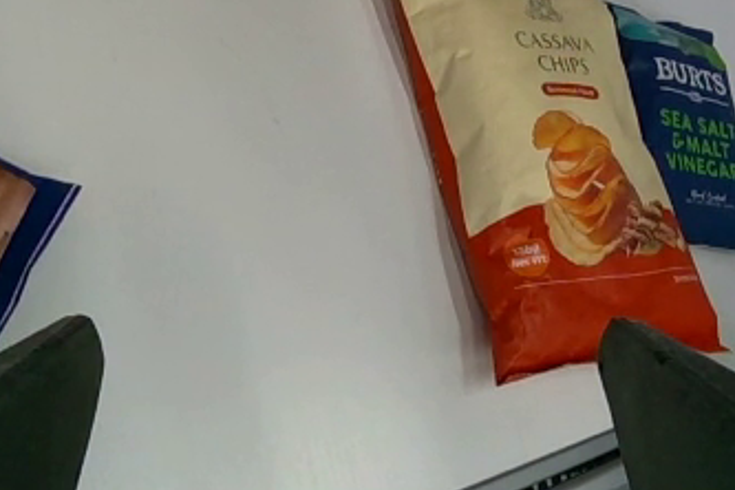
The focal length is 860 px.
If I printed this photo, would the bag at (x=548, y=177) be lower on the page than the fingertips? no
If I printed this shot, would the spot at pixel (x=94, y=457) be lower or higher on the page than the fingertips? lower
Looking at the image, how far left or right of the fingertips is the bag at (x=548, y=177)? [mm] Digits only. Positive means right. +106
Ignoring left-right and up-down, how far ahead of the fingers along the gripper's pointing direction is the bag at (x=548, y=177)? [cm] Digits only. 27
